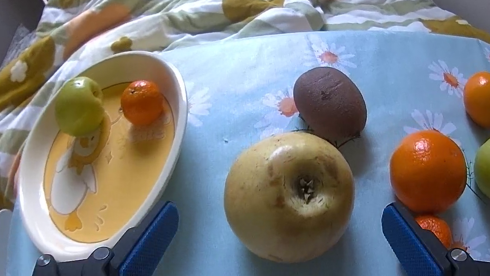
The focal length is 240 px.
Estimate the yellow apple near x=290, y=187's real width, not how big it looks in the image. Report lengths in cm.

6cm

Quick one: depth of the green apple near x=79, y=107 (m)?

0.15m

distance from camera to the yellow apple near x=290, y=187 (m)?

0.10m

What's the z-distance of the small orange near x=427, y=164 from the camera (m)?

0.12m

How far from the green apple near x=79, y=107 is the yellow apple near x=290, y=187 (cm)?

19cm

